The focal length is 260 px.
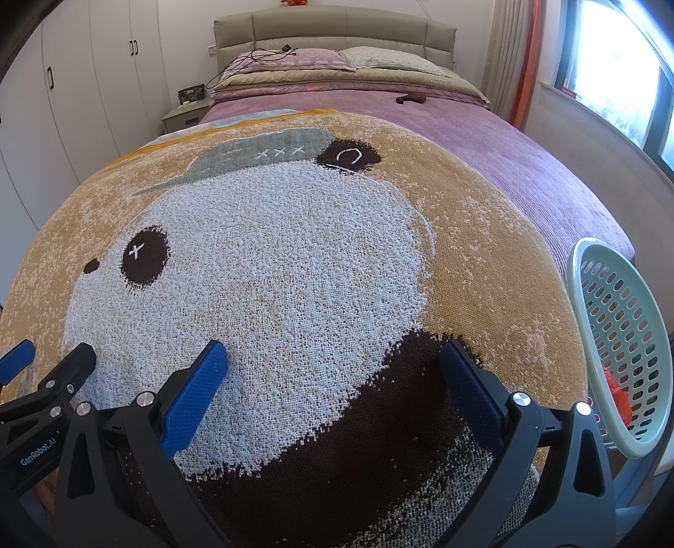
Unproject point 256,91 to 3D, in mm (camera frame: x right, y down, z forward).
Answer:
(-407, -924, 1033)

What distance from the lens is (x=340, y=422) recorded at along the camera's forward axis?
9.1 centimetres

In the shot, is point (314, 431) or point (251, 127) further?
point (251, 127)

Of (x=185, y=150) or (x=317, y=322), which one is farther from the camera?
(x=185, y=150)

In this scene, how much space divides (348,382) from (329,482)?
0.143 ft

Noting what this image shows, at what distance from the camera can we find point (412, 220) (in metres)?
0.15

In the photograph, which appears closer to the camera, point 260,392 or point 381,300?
point 260,392

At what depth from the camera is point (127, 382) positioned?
0.09m

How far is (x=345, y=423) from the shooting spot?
9.1cm

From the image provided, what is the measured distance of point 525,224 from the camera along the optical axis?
161 mm

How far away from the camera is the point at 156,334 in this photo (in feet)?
0.36

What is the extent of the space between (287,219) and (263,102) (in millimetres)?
1147

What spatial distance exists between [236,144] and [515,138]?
127.3 centimetres

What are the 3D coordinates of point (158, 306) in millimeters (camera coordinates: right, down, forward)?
(-100, 18, 120)

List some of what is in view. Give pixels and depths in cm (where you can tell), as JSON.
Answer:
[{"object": "black cable", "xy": [257, 57]}, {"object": "pale green basket", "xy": [590, 304]}, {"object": "headboard", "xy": [332, 25]}, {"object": "bed", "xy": [526, 168], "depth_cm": 67.8}, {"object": "purple cover", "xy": [484, 139], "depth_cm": 78.7}, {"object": "pillows", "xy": [379, 58], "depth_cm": 112.2}]

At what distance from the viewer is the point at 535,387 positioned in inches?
3.65

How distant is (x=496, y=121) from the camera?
3.437 ft

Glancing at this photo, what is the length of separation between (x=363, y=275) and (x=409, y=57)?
1.80 metres
